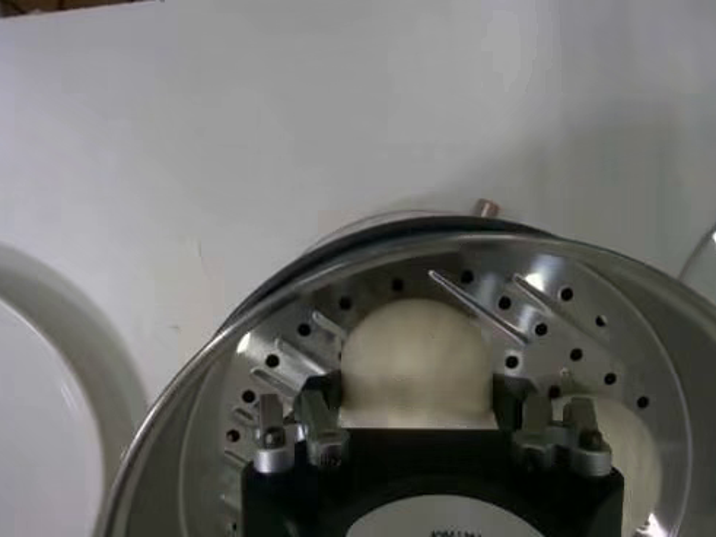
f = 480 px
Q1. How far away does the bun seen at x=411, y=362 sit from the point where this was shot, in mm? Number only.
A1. 223

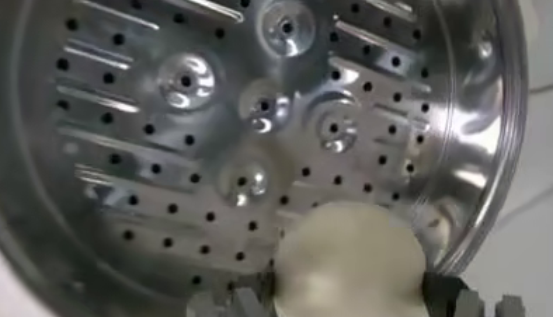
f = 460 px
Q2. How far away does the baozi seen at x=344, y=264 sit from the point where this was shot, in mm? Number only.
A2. 217

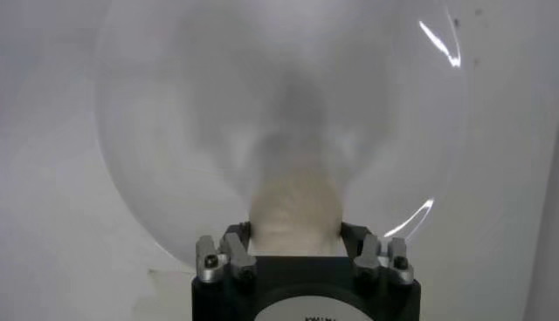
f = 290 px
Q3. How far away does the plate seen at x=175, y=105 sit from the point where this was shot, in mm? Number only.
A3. 230

